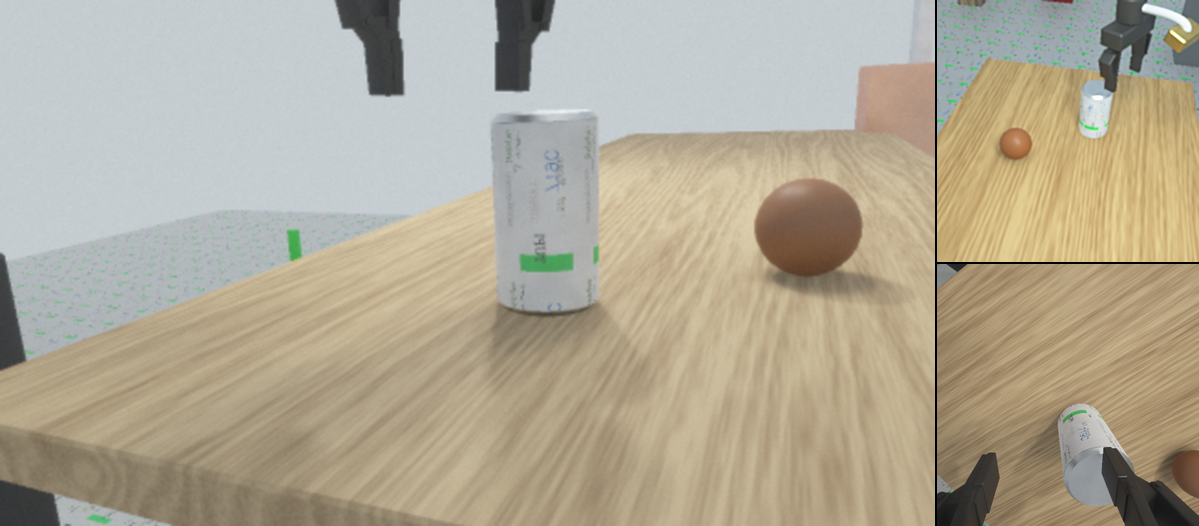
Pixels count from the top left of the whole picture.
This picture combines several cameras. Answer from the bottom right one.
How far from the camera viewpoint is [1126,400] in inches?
11.32

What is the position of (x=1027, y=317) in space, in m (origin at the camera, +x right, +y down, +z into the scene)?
(-0.052, -0.100, 0.240)

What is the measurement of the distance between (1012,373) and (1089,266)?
16.5cm

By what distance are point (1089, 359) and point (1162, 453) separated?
0.20m

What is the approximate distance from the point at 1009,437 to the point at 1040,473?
0.266 feet

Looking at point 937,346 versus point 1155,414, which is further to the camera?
point 1155,414

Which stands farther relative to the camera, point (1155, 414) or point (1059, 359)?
point (1155, 414)

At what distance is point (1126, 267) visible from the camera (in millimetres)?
236

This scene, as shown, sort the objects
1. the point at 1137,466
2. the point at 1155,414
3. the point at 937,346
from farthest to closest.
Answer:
the point at 1137,466
the point at 1155,414
the point at 937,346

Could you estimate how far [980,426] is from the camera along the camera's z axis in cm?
27.7

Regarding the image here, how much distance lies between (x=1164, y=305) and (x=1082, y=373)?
13.3 centimetres

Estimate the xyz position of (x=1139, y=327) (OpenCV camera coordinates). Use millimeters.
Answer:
(94, -89, 259)

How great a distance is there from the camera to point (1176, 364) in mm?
279

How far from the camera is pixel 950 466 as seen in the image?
291mm

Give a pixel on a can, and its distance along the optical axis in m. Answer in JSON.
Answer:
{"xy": [1085, 453], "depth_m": 0.168}

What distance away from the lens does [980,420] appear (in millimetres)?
274

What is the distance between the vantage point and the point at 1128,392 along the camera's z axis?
28.4 cm

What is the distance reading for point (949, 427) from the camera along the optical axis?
27.2cm
